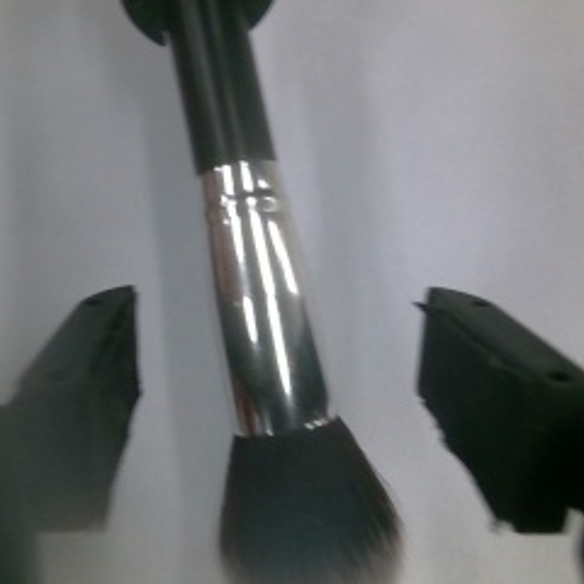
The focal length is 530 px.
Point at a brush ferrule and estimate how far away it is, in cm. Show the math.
Pixel: (281, 405)
Edge pixels: (237, 164), (287, 432)
Size in the image = √((287 - 237)² + (432 - 164)²) = 273 px
Real size ≈ 4.9 cm
Depth = focal length · real size / size in the image = 530 · 4.9 / 273 = 9.5 cm
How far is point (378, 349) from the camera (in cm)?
15.8
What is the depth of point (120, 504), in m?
0.157
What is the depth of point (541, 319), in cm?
15.8
